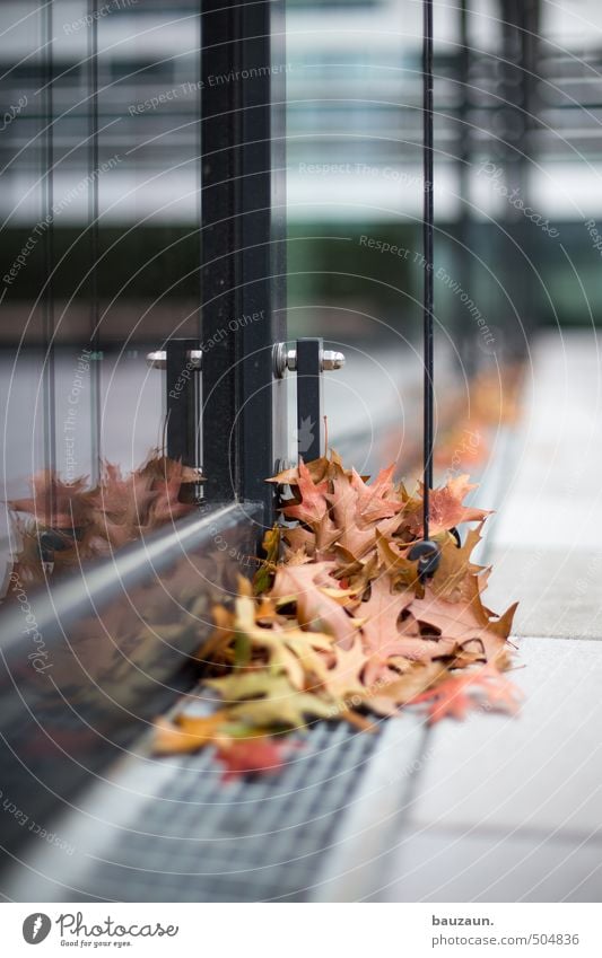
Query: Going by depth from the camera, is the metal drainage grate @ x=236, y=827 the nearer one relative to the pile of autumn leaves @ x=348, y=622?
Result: yes
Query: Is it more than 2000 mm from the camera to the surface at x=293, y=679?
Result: no
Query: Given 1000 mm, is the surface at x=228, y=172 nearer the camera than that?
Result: no
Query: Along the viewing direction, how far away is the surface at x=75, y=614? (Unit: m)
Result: 1.145 m
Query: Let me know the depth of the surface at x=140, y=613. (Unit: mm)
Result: 1252 mm
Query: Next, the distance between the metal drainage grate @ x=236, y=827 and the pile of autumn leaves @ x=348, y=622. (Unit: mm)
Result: 291 mm
